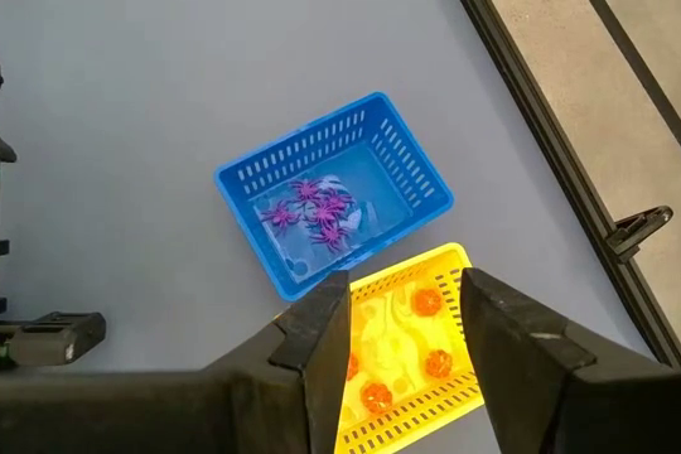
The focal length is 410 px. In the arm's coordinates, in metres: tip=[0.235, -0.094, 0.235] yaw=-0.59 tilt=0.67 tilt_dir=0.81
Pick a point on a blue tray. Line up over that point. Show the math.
Blue tray: pixel (357, 159)
Where the gripper would land: (336, 333)
Error right in the picture ≈ 0.016 m
Error up in the picture ≈ 0.154 m
Picture right, in the arm's axes = (cos(yaw), sin(yaw)) = (cos(-0.59), sin(-0.59)) = (0.831, -0.556)
Picture up, in the arm's axes = (-sin(yaw), cos(yaw)) = (0.556, 0.831)
Move = error right × picture right + error up × picture up = 0.016 × (0.831, -0.556) + 0.154 × (0.556, 0.831) = (0.099, 0.119) m
New position = tip + move = (0.235, -0.094) + (0.099, 0.119) = (0.334, 0.025) m
Length of the move = √(0.099² + 0.119²) = 0.155 m
Lined up before moving (within 0.02 m)? 0.155 ≥ 0.02, so no
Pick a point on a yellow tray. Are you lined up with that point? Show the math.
Yellow tray: pixel (396, 336)
Where the gripper would land: (336, 333)
Error right in the picture ≈ 0.050 m
Error up in the picture ≈ -0.001 m
Picture right, in the arm's axes = (cos(yaw), sin(yaw)) = (cos(-0.59), sin(-0.59)) = (0.831, -0.556)
Picture up, in the arm's axes = (-sin(yaw), cos(yaw)) = (0.556, 0.831)
Move = error right × picture right + error up × picture up = 0.050 × (0.831, -0.556) + (-0.001) × (0.556, 0.831) = (0.041, -0.029) m
New position = tip + move = (0.235, -0.094) + (0.041, -0.029) = (0.276, -0.123) m
Length of the move = √(0.041² + (-0.029)²) = 0.050 m
Lined up (within 0.02 m)? 0.050 ≥ 0.02, so no
